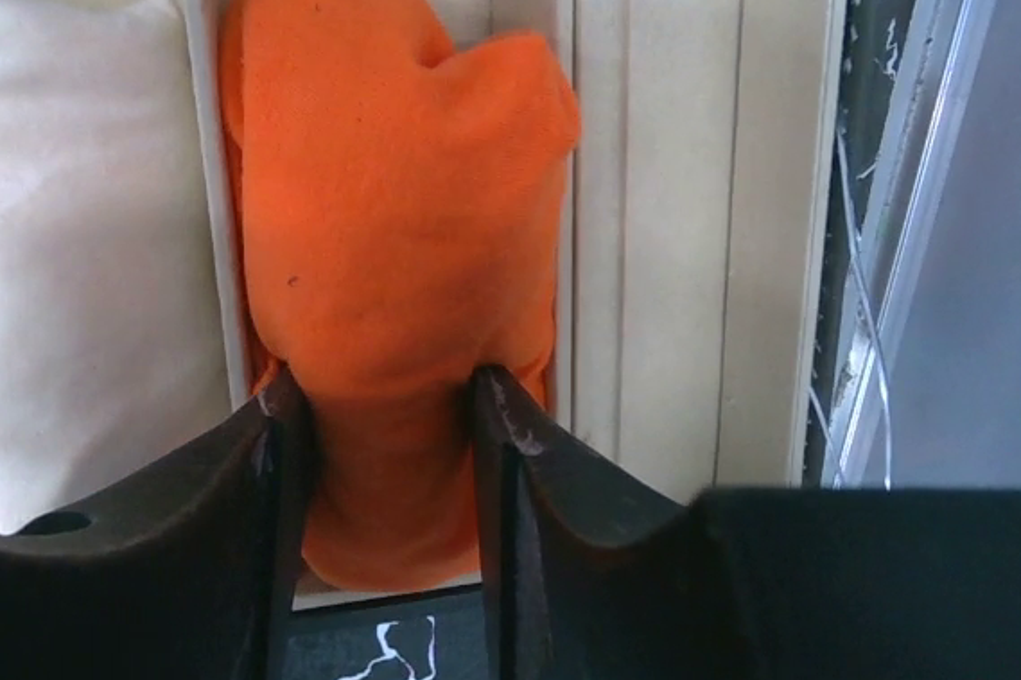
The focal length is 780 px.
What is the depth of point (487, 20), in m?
0.175
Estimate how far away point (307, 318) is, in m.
0.132
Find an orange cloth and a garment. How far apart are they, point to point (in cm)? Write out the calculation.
Orange cloth: at (401, 137), depth ≈ 12.6 cm
Garment: at (15, 167), depth ≈ 12.6 cm
Difference in the image plane ≈ 6.3 cm
Depth difference = 12.6 - 12.6 = 0.0 cm
Distance = sqrt(difference in the image plane^2 + depth difference^2) = sqrt(6.3^2 + 0.0^2) = 6.3 cm
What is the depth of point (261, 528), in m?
0.098
